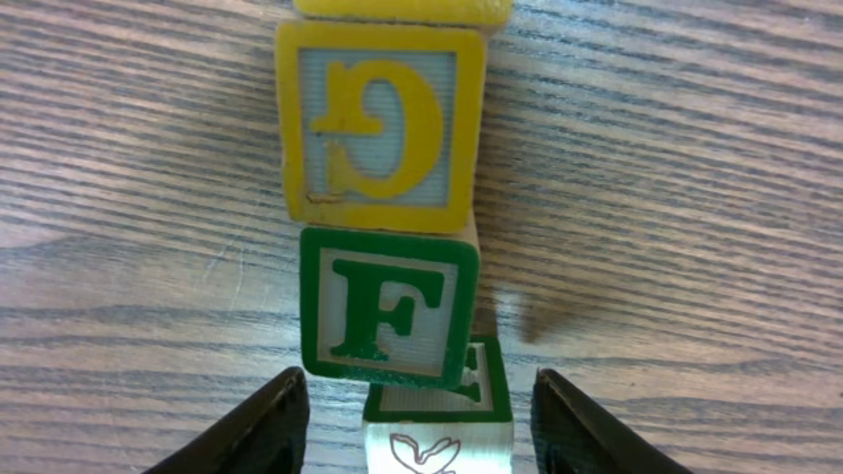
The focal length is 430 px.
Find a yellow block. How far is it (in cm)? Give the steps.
Pixel: (347, 195)
Opposite edges: (373, 228), (382, 25)
Size in pixels = √((382 - 373)² + (228 - 25)²) = 203 px
Real size ≈ 2.9 cm
Depth = focal length · real size / size in pixels = 430 · 2.9 / 203 = 6.1 cm
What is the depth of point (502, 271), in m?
0.102
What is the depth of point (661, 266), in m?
0.099
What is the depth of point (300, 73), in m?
0.061
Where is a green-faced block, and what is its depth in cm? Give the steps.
Pixel: (387, 282)
Opposite edges: (300, 303), (472, 312)
Size in pixels = √((472 - 300)² + (312 - 303)²) = 172 px
Real size ≈ 2.9 cm
Depth = focal length · real size / size in pixels = 430 · 2.9 / 172 = 7.2 cm
